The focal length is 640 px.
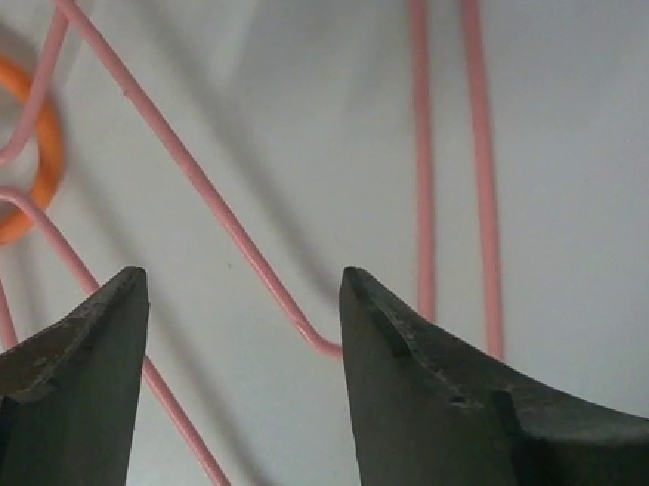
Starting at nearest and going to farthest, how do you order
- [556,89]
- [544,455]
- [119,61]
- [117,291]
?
[544,455] < [117,291] < [119,61] < [556,89]

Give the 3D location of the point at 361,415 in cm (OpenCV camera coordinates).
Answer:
(0.7, 3.3, 12.6)

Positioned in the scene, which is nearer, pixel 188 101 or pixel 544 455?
pixel 544 455

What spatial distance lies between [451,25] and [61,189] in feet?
0.396

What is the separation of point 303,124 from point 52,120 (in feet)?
0.234

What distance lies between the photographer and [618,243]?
205mm

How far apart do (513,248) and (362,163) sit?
0.054 metres

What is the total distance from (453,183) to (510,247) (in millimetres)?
27

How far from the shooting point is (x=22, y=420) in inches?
2.56

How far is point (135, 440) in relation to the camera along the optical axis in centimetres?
20.2

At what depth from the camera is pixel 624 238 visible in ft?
0.673

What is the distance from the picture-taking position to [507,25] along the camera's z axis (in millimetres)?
183

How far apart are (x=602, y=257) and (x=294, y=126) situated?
103 millimetres

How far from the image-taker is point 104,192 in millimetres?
179

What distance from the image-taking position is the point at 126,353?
4.66 inches

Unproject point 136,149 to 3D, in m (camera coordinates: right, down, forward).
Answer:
(-0.054, -0.027, 0.177)

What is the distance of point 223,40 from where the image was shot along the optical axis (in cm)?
17.3

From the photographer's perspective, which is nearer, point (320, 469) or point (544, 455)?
point (544, 455)

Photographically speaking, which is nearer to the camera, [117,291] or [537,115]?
[117,291]

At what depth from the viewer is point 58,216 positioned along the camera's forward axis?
0.179m

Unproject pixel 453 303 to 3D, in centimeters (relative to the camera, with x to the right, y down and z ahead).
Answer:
(3.9, 1.8, 20.4)

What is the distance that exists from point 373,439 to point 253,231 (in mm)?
88

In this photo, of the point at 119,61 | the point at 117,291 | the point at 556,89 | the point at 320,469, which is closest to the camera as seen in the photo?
the point at 117,291
